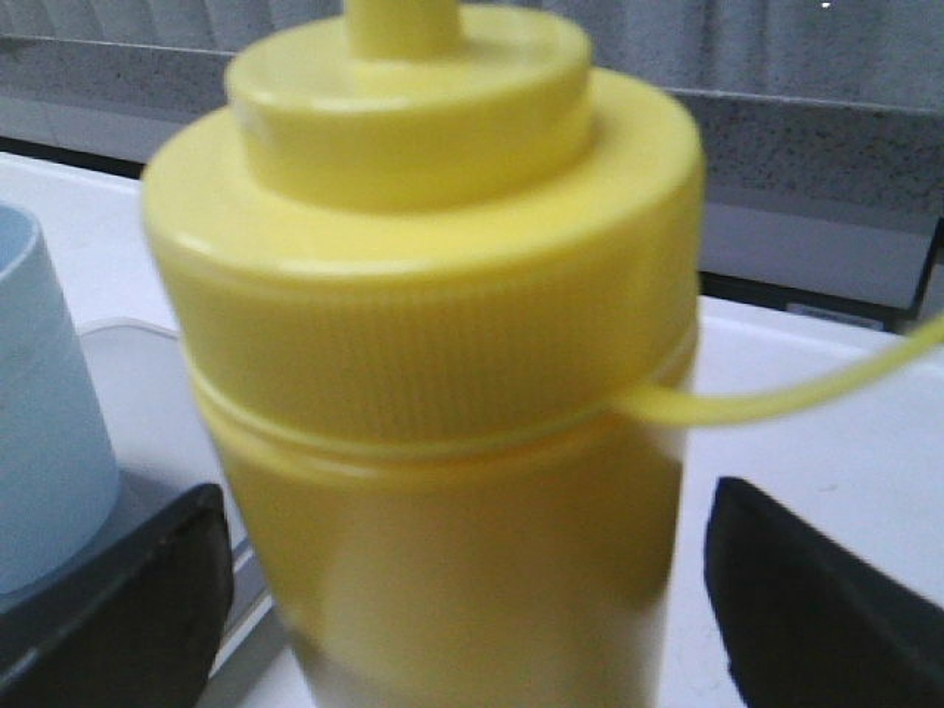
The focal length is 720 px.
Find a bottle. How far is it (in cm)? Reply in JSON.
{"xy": [424, 242], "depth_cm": 6.2}
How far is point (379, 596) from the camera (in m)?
0.08
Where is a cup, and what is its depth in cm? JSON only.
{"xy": [61, 478], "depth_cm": 18.3}
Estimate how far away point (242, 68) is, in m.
0.07
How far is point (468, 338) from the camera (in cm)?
6.2
